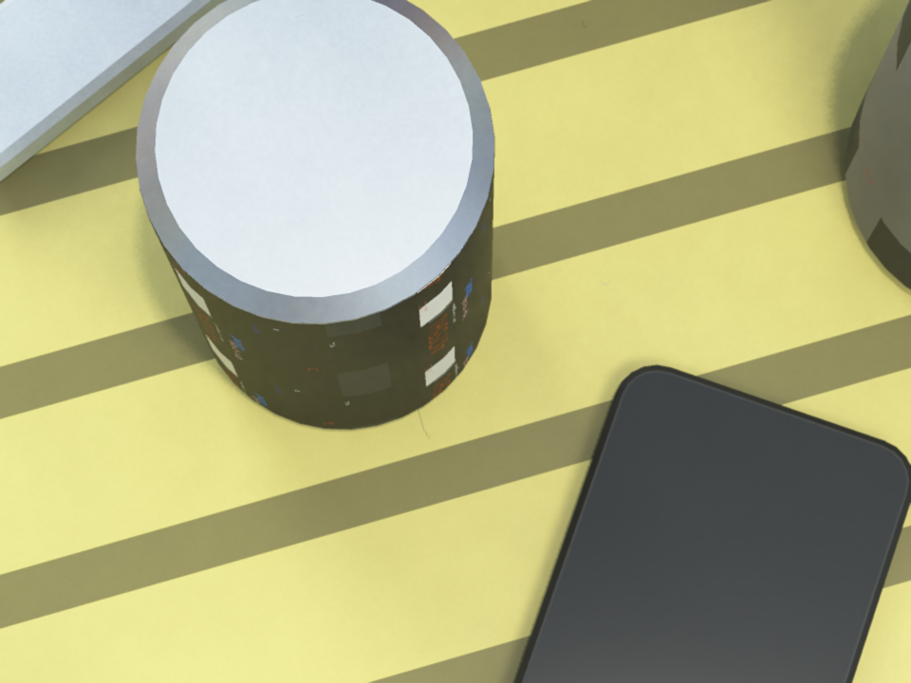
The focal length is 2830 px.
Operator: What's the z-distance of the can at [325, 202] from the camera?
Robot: 513 mm
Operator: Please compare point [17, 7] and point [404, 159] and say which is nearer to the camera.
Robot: Point [404, 159]
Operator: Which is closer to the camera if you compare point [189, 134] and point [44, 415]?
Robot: Point [189, 134]
